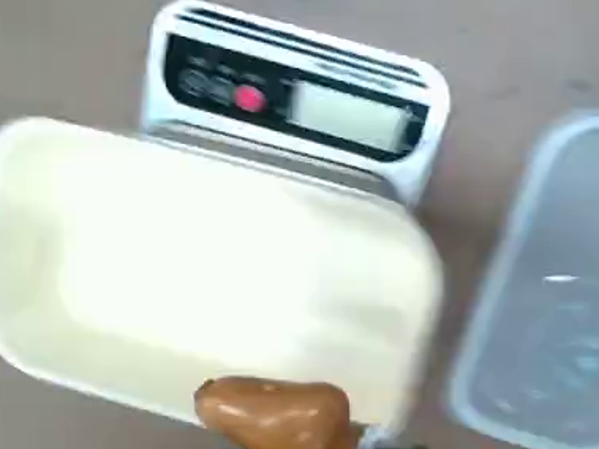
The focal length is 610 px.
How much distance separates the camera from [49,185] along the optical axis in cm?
31.0

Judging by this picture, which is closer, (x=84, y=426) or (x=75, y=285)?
(x=75, y=285)

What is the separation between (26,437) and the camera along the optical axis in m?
0.418

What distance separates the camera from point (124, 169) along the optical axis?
0.322 meters

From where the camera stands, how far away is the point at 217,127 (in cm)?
32.6

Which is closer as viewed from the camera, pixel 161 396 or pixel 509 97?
pixel 161 396

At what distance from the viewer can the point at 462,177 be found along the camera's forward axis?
32.0 cm

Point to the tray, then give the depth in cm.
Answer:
[198, 263], 32.2 cm

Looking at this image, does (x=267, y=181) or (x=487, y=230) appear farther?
(x=487, y=230)

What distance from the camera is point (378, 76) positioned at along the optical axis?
0.997 feet

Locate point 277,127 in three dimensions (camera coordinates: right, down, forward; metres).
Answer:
(-0.010, -0.049, 0.319)

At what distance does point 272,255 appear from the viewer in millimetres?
311

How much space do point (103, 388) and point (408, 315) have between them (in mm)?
145

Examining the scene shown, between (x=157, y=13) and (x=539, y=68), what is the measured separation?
19.8 centimetres

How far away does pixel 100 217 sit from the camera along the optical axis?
333 millimetres

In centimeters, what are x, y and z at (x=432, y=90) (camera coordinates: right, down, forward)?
(6.5, -6.5, 29.9)

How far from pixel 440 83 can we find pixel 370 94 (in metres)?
0.034

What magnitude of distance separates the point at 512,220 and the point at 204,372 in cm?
18.0
